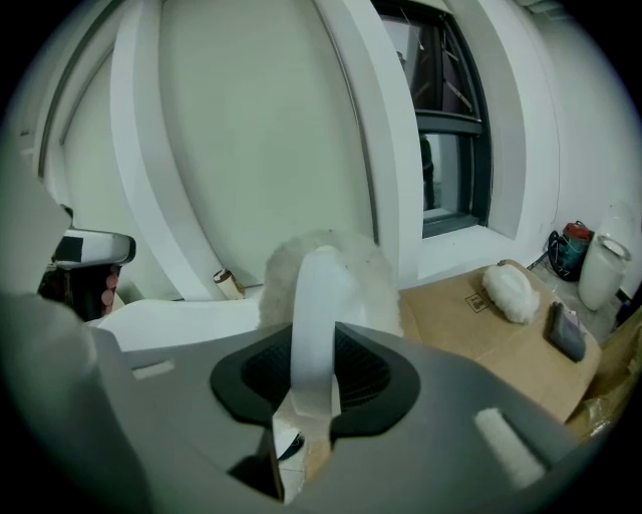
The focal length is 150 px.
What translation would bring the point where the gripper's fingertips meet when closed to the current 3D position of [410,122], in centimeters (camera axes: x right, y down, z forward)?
(25.5, -41.3, 19.6)

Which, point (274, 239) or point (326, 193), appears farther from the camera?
point (274, 239)

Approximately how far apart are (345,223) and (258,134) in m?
0.50

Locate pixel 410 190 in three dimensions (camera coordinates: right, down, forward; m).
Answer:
(0.270, -0.189, 0.396)

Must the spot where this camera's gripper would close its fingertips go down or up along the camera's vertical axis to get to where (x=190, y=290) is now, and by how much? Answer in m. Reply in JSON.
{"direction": "down", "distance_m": 0.132}

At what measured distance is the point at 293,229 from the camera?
641 mm

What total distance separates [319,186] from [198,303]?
2.548 ft

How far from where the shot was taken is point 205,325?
56.7 cm

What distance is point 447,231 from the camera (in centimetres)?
77.1

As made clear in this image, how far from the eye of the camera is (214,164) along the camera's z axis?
492 mm

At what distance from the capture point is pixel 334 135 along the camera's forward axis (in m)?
0.47

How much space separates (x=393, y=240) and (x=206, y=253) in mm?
839

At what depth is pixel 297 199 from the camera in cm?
58.1

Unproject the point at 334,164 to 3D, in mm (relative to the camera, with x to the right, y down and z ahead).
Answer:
(52, -336, 521)

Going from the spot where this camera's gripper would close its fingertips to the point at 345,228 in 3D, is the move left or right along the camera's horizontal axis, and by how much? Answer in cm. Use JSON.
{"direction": "right", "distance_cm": 11.4}

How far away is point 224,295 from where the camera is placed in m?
0.69

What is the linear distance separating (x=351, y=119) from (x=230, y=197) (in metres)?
0.57

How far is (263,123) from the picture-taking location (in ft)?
1.44

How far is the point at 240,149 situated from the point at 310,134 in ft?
0.91

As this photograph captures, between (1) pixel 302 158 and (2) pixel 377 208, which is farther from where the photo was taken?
(2) pixel 377 208

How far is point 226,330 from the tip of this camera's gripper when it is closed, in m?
0.66

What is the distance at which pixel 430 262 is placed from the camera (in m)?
0.62

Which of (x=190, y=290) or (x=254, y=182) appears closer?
(x=254, y=182)

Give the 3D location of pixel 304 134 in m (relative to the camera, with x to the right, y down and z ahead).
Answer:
(-0.059, -0.435, 0.466)

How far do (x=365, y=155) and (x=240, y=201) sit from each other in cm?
53.3
